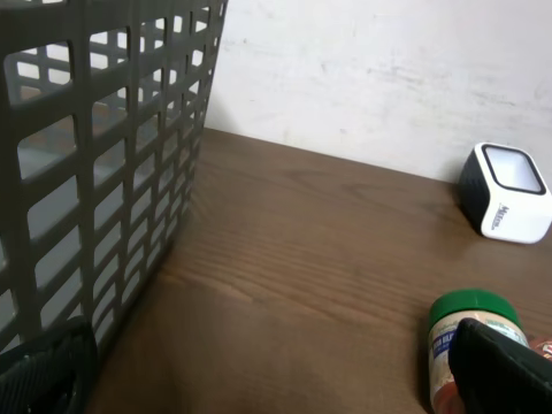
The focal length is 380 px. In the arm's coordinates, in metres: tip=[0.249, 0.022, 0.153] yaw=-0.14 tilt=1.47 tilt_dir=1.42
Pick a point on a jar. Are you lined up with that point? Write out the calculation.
Jar: pixel (474, 305)
Where the gripper would land if lowered vertically: below the picture
Error right in the picture ≈ 0.170 m
Error up in the picture ≈ 0.132 m
Picture right, in the arm's axes = (cos(yaw), sin(yaw)) = (cos(-0.14), sin(-0.14)) = (0.990, -0.140)
Picture up, in the arm's axes = (-sin(yaw), cos(yaw)) = (0.140, 0.990)
Move = error right × picture right + error up × picture up = 0.170 × (0.990, -0.140) + 0.132 × (0.140, 0.990) = (0.187, 0.107) m
New position = tip + move = (0.249, 0.022) + (0.187, 0.107) = (0.436, 0.129) m
Distance to move = √(0.187² + 0.107²) = 0.215 m
Lined up (within 0.02 m)? 0.215 ≥ 0.02, so no
